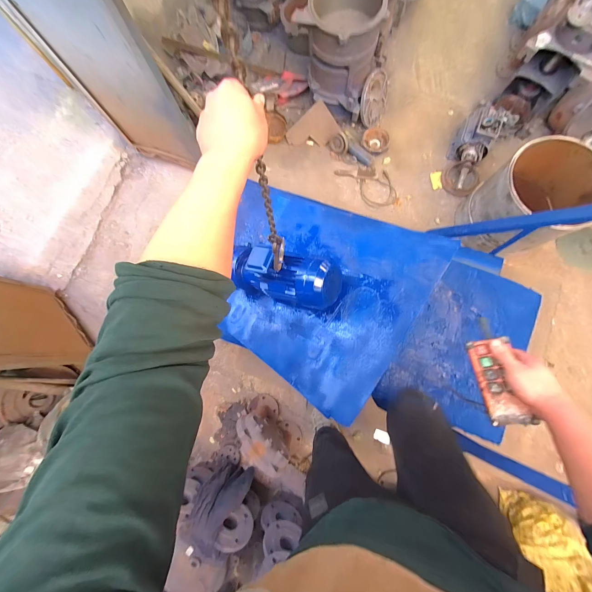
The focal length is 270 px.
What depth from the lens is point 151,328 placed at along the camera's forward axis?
0.805 ft

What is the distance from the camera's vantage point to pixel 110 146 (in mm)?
1607

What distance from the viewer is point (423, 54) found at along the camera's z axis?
1.685m

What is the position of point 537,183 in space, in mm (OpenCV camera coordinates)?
(1179, -548, 1301)

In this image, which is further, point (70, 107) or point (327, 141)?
point (70, 107)

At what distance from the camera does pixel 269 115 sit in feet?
5.245

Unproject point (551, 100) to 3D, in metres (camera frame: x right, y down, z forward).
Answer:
(1.314, -1.004, 1.372)

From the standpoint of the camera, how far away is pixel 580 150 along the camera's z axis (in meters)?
1.104

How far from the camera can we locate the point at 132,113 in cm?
137.6

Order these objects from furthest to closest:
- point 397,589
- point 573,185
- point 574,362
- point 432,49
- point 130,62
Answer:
point 432,49, point 574,362, point 573,185, point 130,62, point 397,589

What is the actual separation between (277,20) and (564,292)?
7.504ft

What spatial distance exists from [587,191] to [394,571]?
161.3 cm

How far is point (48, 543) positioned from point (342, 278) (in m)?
0.942

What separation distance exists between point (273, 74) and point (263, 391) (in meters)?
1.932

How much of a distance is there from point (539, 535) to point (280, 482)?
1084 mm

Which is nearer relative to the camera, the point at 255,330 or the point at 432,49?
the point at 255,330

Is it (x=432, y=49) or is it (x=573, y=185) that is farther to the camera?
(x=432, y=49)

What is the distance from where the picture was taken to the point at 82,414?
206 mm

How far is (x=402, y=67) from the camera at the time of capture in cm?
168.2

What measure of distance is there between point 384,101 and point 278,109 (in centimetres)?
63.4

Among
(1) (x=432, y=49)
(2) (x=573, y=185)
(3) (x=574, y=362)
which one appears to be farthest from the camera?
(1) (x=432, y=49)

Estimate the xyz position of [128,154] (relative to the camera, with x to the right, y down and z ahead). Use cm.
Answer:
(-105.1, -88.9, 167.0)

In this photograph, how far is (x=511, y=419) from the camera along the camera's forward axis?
484mm
